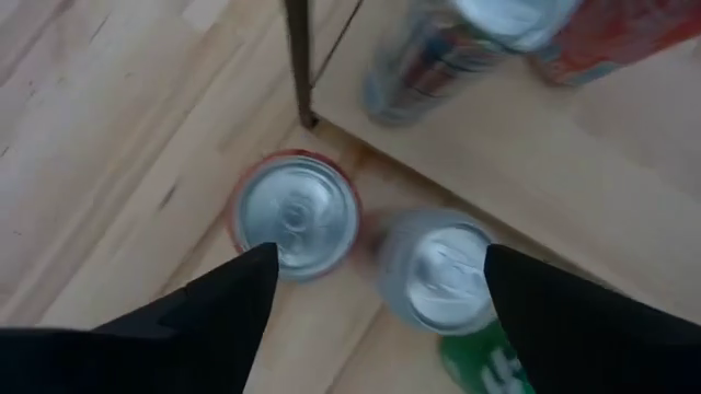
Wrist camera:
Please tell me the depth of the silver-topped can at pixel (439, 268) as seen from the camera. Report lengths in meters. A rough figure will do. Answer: 0.17 m.
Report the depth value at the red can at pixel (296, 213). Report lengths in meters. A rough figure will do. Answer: 0.16 m.
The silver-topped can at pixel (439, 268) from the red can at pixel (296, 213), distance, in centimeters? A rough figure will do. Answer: 7 cm.
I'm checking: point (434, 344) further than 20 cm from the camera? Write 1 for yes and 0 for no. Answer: 1
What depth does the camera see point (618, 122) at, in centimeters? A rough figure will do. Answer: 28 cm.
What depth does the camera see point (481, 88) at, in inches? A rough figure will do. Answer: 10 in.
